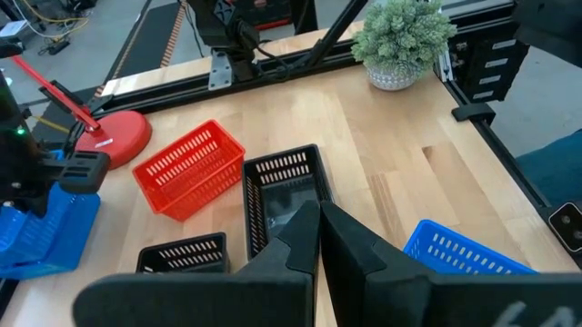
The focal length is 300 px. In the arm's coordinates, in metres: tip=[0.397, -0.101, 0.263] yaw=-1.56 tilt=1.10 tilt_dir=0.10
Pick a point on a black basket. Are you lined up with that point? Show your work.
Black basket: at (283, 196)
Spot straight below the gripper: below the image
Offset right in the image ≈ -0.070 m
Offset up in the image ≈ 0.201 m
Image right, in the arm's axes = (cos(yaw), sin(yaw)) = (cos(-1.56), sin(-1.56)) = (0.011, -1.000)
Image up, in the arm's axes = (-sin(yaw), cos(yaw)) = (1.000, 0.011)
Move = offset right × image right + offset up × image up = -0.070 × (0.011, -1.000) + 0.201 × (1.000, 0.011) = (0.200, 0.072) m
Goal = tip + move = (0.397, -0.101) + (0.200, 0.072) = (0.597, -0.029) m
Distance to move = √(0.200² + 0.072²) = 0.213 m
Lined up (within 0.02 m)? 0.213 ≥ 0.02, so no
